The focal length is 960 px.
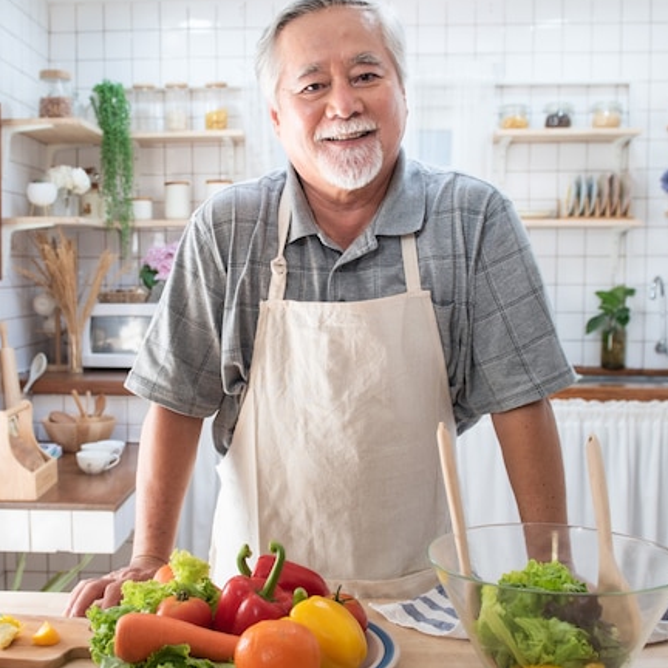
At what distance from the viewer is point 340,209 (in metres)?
1.61

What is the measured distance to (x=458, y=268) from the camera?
1.55 metres

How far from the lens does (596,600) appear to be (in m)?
0.90

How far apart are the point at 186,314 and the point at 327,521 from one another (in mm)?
414

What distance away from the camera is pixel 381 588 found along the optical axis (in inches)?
56.0

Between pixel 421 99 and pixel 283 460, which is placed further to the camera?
pixel 421 99

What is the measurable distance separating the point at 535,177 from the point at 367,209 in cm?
260

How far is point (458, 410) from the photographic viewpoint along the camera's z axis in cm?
163

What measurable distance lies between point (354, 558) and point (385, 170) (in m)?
0.65

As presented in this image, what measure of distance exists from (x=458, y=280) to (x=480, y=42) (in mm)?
2763

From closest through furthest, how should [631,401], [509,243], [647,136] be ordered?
[509,243] < [631,401] < [647,136]

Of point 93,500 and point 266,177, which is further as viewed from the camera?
point 93,500

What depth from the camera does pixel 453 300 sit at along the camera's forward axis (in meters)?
1.55

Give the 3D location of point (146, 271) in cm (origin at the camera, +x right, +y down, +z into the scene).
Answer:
(-74, -25, 378)

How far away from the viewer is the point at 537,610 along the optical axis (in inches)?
35.7

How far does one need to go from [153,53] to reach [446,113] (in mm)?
1255

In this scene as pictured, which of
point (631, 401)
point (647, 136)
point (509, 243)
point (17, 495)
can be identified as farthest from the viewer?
point (647, 136)

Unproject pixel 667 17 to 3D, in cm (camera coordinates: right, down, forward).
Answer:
(136, -129, 398)

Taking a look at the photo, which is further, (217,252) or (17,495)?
(17,495)

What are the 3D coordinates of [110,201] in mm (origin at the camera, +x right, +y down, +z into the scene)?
(-882, -521, 3801)

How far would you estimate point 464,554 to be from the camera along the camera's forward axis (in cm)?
99

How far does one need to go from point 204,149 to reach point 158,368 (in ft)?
8.85

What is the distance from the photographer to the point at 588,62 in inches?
158
